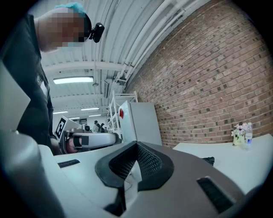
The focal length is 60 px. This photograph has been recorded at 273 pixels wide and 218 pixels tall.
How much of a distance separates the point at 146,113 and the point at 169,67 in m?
0.838

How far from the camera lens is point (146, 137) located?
0.909 metres

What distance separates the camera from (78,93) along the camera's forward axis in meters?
2.268

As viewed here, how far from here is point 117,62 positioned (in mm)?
1557

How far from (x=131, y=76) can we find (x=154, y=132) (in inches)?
73.34

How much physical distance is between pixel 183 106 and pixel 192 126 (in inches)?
11.13

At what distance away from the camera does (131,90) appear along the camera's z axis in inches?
79.70

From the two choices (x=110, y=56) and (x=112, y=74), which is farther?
(x=112, y=74)

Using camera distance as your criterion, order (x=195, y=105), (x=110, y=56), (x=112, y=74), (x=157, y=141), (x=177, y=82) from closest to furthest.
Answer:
(x=195, y=105) < (x=177, y=82) < (x=157, y=141) < (x=110, y=56) < (x=112, y=74)

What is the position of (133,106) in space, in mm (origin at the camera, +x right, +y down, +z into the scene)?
(-38, -33, 929)

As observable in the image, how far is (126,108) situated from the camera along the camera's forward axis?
0.908 meters

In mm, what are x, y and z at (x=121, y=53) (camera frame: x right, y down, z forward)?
(-382, -1430, 1314)

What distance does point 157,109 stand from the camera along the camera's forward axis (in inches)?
46.12

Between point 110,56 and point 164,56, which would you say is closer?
point 164,56

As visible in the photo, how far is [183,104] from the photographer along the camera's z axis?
75.9cm

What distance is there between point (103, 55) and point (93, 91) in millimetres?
1741

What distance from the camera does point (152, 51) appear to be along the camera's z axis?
3.508 feet
